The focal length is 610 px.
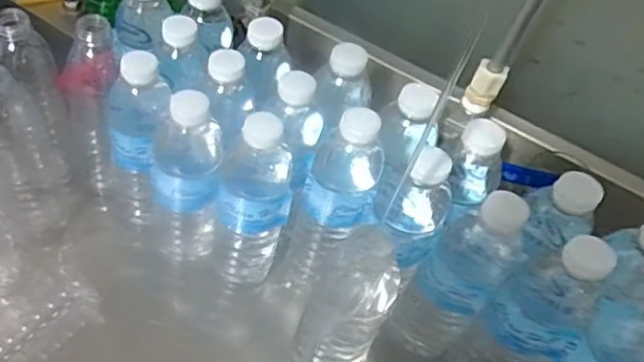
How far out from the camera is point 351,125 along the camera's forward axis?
0.495m

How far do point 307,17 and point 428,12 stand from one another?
163mm

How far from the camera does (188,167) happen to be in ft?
1.689

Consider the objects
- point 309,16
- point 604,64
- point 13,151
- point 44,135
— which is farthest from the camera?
point 309,16

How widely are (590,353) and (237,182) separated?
297 millimetres

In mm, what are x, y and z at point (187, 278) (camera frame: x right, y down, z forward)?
(-143, 103, 619)

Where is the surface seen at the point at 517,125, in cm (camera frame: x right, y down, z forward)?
(20.1, -5.7, 69.7)

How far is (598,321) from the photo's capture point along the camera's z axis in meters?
0.478

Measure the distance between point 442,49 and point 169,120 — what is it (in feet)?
1.494

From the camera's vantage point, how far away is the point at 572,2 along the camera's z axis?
2.194 ft

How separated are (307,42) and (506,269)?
377 millimetres

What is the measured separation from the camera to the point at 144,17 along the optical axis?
597mm

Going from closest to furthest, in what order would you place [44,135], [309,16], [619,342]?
[619,342], [44,135], [309,16]

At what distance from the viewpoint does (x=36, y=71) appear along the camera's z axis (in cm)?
56.2

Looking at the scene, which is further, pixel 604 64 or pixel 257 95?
pixel 604 64

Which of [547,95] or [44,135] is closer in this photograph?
[44,135]

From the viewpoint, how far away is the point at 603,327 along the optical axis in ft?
1.567

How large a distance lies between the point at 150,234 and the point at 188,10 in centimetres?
23.5

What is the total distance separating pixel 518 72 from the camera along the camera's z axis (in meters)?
0.709

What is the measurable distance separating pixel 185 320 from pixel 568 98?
0.468 m

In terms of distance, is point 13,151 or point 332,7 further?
point 332,7

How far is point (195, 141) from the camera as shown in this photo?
1.638ft

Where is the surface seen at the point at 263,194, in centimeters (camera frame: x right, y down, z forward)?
(-5.1, 1.2, 50.7)
